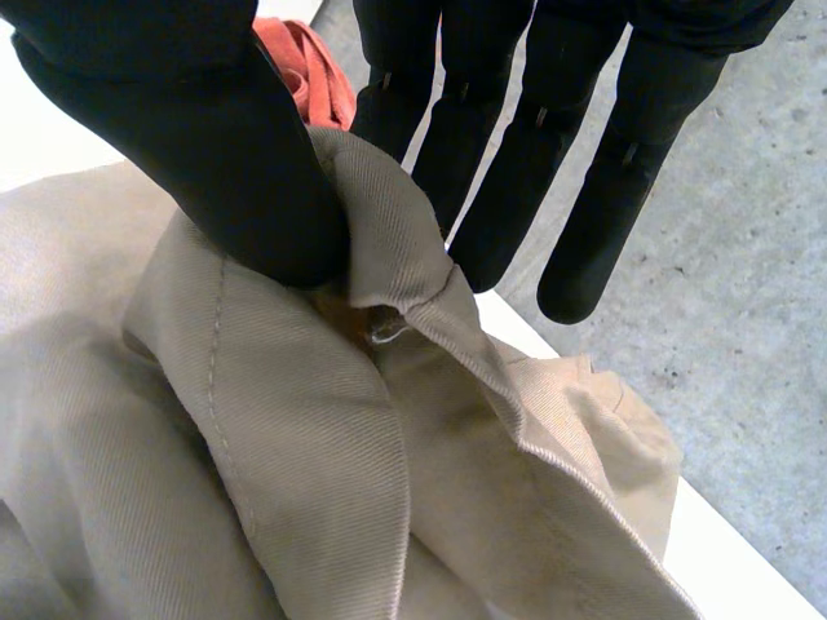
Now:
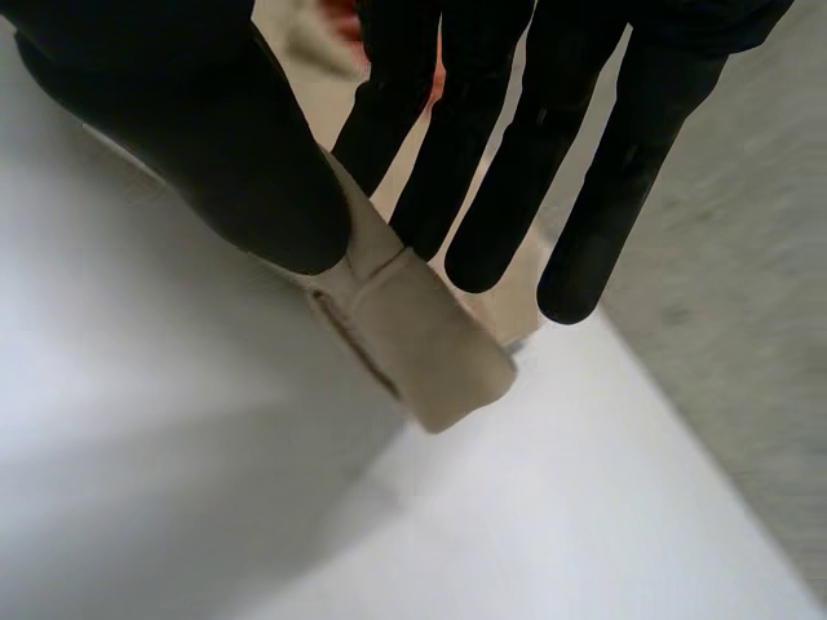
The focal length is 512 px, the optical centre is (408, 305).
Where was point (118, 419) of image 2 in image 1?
out of view
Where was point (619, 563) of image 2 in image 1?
out of view
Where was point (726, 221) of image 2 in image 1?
[702, 272]
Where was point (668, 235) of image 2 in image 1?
[644, 293]
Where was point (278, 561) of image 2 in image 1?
out of view
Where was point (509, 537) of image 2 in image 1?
out of view
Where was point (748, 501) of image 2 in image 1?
[795, 583]
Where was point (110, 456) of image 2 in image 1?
out of view
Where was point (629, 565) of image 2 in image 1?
out of view
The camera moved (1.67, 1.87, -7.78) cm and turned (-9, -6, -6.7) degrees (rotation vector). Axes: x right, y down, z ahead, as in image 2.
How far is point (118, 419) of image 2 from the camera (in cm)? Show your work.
Match in image 1: out of view, so can't triangulate
Depth by eye ≈ 19.9 cm
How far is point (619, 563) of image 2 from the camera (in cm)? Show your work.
Match in image 1: out of view, so can't triangulate
Depth by eye ≈ 34.9 cm
